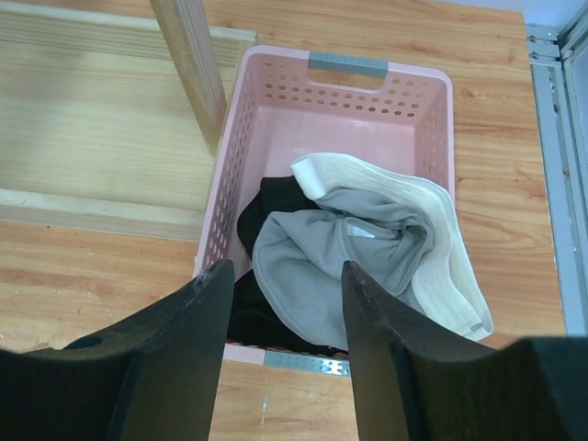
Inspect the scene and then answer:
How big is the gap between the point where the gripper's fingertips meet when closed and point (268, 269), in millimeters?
166

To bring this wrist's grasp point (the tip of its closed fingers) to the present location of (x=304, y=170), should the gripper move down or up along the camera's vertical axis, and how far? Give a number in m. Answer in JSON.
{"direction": "up", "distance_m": 0.060}

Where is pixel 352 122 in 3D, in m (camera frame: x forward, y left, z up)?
(0.461, -0.069, 0.115)

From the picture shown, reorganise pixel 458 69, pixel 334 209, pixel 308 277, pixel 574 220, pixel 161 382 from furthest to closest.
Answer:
1. pixel 458 69
2. pixel 574 220
3. pixel 334 209
4. pixel 308 277
5. pixel 161 382

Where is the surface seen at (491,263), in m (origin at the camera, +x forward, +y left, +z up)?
(0.410, -0.209, -0.045)

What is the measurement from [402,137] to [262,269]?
0.25 metres

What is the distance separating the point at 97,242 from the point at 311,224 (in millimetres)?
227

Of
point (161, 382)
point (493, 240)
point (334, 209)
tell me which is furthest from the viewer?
point (493, 240)

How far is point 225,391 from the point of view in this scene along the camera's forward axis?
359mm

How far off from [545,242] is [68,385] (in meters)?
0.48

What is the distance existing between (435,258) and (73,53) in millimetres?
473

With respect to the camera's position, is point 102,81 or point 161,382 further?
point 102,81

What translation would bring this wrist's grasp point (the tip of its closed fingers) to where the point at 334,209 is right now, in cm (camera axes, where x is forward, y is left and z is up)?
(19.8, -3.9, 2.8)

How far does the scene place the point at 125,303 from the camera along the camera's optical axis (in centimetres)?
38.3

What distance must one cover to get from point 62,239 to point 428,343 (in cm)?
42.0

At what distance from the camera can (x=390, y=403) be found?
2.64 inches

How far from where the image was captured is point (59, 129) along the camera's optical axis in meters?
0.44

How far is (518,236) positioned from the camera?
0.42m

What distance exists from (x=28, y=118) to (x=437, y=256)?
454 millimetres

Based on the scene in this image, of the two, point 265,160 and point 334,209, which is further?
point 265,160

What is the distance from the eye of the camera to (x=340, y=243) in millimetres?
323

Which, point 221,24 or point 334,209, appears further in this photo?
point 221,24

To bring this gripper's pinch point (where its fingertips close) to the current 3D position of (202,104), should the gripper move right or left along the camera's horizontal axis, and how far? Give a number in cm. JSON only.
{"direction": "left", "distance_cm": 7.4}

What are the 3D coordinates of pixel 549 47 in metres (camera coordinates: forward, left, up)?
(0.548, -0.365, 0.247)

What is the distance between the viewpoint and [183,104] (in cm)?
45.9

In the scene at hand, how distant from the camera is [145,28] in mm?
440

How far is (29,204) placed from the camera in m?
0.36
